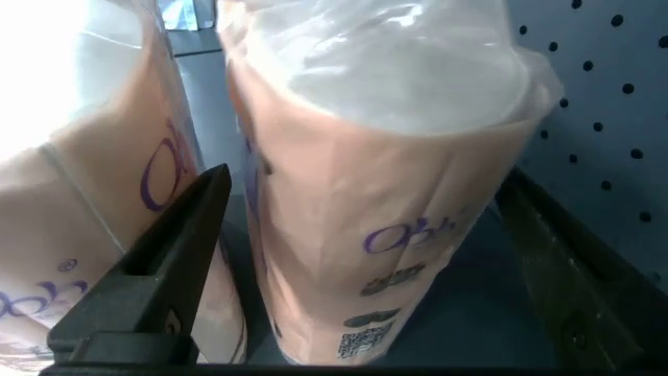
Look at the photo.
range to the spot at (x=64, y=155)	6.9 centimeters
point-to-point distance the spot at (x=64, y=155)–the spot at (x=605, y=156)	25.1 centimeters
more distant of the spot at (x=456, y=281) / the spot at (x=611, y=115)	the spot at (x=456, y=281)
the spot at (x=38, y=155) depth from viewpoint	6.6 centimeters
